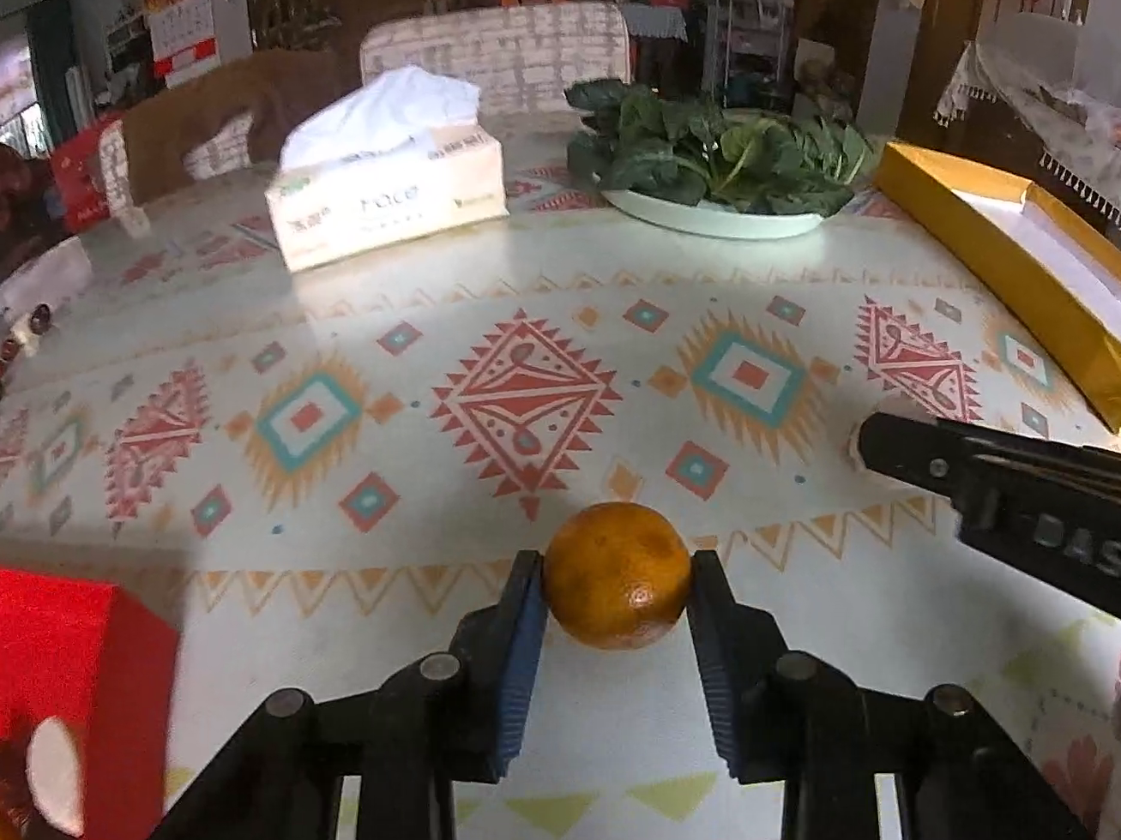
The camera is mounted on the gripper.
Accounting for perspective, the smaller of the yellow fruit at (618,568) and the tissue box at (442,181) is the yellow fruit.
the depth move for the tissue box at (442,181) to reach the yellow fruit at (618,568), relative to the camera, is closer
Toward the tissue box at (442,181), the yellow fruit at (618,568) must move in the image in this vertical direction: up.
